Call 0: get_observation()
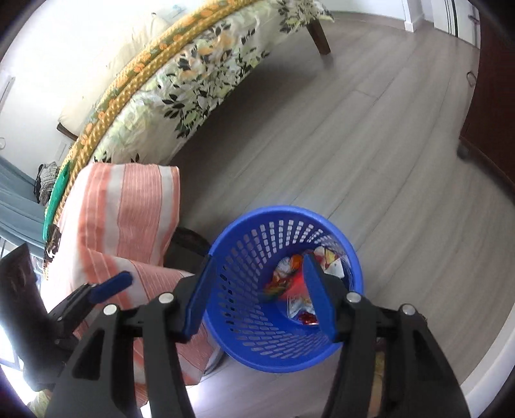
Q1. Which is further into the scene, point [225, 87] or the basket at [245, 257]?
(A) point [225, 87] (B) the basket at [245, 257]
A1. (A)

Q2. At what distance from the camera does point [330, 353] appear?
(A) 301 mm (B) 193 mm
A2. (B)

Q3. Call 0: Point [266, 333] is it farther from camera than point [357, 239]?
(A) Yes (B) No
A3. (B)

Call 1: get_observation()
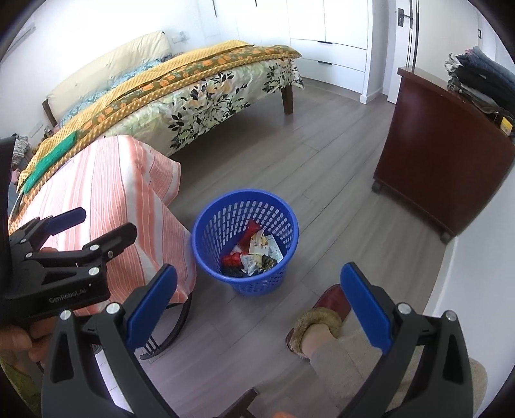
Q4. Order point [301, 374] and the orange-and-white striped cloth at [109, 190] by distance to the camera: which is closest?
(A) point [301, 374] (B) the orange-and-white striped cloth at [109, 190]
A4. (B)

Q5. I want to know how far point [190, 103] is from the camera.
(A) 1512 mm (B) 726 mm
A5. (B)

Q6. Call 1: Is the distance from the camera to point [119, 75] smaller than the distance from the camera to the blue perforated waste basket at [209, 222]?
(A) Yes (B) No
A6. (B)

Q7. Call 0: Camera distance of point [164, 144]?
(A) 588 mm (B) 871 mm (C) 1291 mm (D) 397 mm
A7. (A)

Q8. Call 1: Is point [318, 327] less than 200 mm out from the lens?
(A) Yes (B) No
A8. (B)

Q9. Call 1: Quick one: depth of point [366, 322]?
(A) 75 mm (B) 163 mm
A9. (A)

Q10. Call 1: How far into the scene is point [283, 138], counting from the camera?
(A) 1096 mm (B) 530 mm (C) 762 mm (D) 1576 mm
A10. (A)

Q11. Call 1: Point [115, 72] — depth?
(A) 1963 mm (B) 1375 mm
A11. (B)

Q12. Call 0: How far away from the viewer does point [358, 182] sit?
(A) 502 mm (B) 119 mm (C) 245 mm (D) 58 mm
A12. (A)

